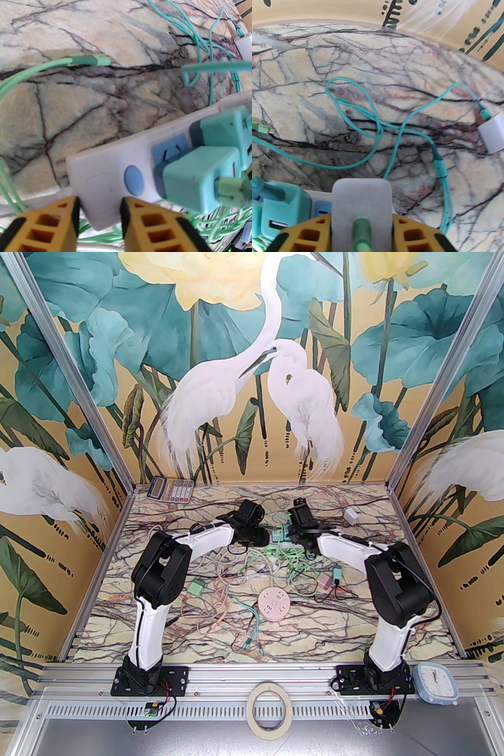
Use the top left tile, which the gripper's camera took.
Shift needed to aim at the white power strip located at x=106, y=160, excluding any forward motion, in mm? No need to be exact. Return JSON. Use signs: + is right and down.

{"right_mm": 8, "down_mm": -19}

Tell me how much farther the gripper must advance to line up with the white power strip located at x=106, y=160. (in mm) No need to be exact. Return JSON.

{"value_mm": 13}

